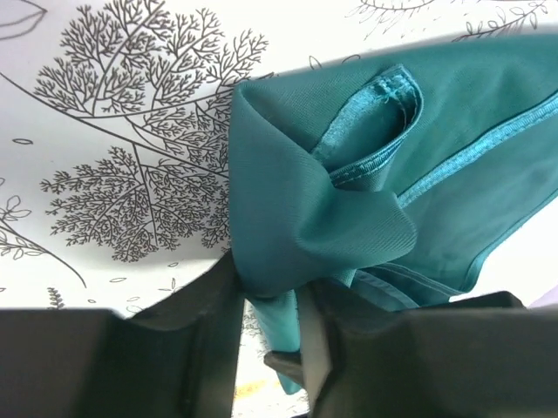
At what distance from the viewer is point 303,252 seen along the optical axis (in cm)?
10.3

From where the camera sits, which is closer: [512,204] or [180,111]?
[180,111]

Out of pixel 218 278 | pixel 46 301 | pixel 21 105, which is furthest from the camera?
pixel 46 301

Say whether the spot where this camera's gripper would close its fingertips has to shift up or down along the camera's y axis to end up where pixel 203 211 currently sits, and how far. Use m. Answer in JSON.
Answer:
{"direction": "up", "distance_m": 0.018}

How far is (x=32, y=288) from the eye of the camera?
4.68 inches

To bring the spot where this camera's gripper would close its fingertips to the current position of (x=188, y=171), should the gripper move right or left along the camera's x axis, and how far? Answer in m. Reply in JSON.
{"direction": "left", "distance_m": 0.026}

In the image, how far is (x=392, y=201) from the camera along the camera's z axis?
0.108 m

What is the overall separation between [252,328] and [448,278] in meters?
0.159

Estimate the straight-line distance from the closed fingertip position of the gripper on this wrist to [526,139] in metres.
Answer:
0.151

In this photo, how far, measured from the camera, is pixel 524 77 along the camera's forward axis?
0.127 meters

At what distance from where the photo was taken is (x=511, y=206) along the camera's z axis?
9.18 inches

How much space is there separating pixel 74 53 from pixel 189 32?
0.089ft

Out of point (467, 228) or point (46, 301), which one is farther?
point (467, 228)

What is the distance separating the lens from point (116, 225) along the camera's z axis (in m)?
0.115

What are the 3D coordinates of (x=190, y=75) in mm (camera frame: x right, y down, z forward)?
(-22, -37, 91)

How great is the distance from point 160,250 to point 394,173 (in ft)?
0.329

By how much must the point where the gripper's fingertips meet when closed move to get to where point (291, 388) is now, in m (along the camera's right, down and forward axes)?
(0.014, 0.093, 0.064)

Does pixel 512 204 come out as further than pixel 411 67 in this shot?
Yes

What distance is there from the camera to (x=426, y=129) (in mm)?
134

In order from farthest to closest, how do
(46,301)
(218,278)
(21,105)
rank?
(46,301) → (218,278) → (21,105)

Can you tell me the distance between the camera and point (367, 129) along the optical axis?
11.9 centimetres

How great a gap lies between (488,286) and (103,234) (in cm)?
38.8

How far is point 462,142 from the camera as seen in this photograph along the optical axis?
14.7 centimetres

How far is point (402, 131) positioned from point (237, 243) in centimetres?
7.2

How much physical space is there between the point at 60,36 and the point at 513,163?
0.726ft

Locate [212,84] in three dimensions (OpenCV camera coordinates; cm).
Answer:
(-1.7, -3.6, 9.5)

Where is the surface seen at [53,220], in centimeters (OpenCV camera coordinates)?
(-6.7, 0.3, 10.4)
